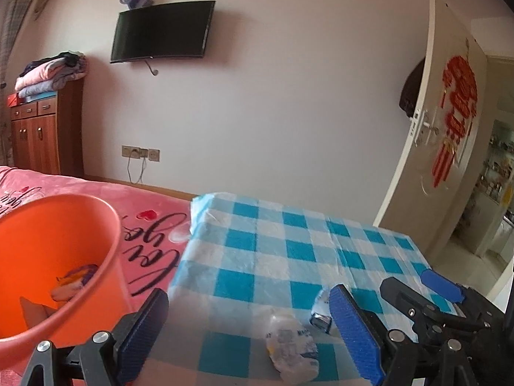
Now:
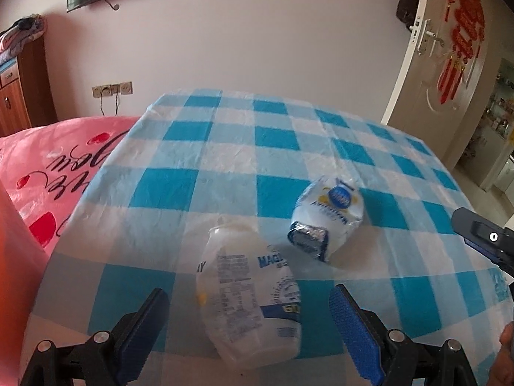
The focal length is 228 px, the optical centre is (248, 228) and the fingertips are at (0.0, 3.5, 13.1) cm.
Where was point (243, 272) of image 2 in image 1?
[290, 337]
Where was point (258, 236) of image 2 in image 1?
[296, 320]
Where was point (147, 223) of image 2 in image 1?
[228, 308]
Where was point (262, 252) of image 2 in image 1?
[299, 328]
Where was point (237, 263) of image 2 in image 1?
[287, 333]
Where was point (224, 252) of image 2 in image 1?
[280, 328]
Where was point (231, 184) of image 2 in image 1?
[276, 287]
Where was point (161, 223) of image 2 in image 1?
[237, 309]
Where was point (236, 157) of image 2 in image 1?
[277, 266]
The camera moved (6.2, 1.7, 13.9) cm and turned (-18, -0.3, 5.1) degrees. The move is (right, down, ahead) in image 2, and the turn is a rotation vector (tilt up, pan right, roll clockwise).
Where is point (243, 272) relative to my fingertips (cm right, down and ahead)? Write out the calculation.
Same point in image 1: (290, 337)
Lens distortion: too large to triangulate
Depth ~ 13.5 cm
Right of the camera = (x - centre x) * depth / focal length = (243 - 248) * 13.5 / 228 = -0.3 cm
Down from the camera = (y - centre y) * depth / focal length = (272 - 228) * 13.5 / 228 = 2.6 cm
From the fingertips = (right, down, depth) - fingertips = (-0.3, 2.6, 13.5) - (0.0, 3.5, 13.1) = (-0.3, -0.9, 0.4) cm
Between the fingers? maybe
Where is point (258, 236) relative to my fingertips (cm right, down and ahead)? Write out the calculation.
Same point in image 1: (296, 320)
Lens distortion: too large to triangulate
Depth ~ 15.0 cm
Right of the camera = (x - centre x) * depth / focal length = (258 - 248) * 15.0 / 228 = 0.7 cm
Down from the camera = (y - centre y) * depth / focal length = (236 - 228) * 15.0 / 228 = 0.5 cm
From the fingertips = (right, down, depth) - fingertips = (0.7, 0.5, 15.0) - (0.0, 3.5, 13.1) = (0.7, -3.0, 1.9) cm
Between the fingers? no
